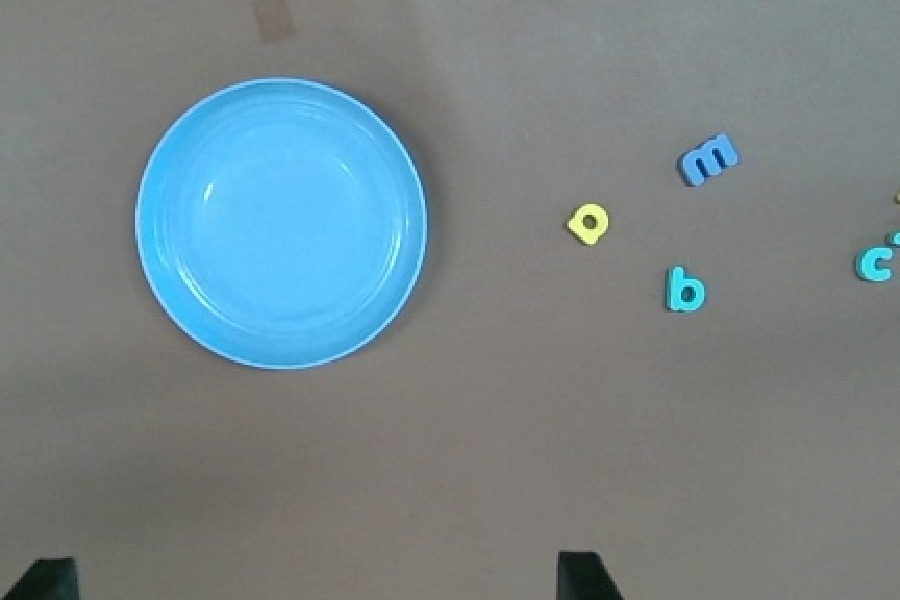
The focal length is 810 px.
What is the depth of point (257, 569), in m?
0.60
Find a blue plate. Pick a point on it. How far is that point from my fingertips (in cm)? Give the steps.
Where the fingertips would meet: pixel (322, 570), depth ≈ 16.4 cm
Blue plate: pixel (282, 223), depth ≈ 56.8 cm
Forward = object depth - fingertip depth = 56.8 - 16.4 = 40.4 cm
Right of the fingertips ≈ -5.3 cm
Down from the fingertips ≈ -9.1 cm
Straight-line distance = sqrt(forward^2 + right^2 + down^2) = sqrt(40.4^2 + (-5.3)^2 + (-9.1)^2) = 41.7 cm
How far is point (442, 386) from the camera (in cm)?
58.6
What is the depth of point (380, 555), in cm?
60.2
